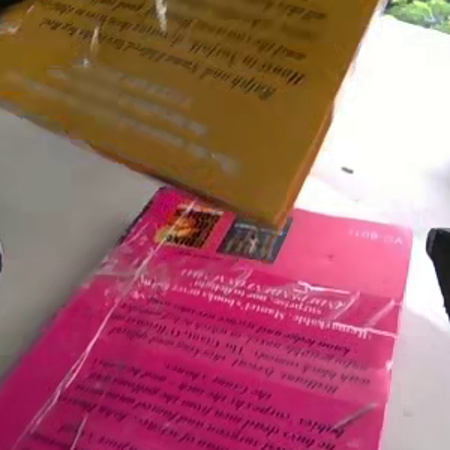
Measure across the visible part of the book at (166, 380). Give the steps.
Physical size ≈ 14.8 cm
Edges: (25, 358), (383, 414)
Size in the image = √((383 - 25)² + (414 - 358)²) = 362 px
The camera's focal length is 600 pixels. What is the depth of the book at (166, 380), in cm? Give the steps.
Depth = focal length · physical size / size in the image = 600 · 14.8 / 362 = 24.5 cm
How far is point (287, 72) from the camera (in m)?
0.200
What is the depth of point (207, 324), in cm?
27.1
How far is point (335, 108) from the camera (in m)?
0.193
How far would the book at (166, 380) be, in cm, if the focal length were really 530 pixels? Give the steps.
Depth = focal length · physical size / size in the image = 530 · 14.8 / 362 = 21.7 cm
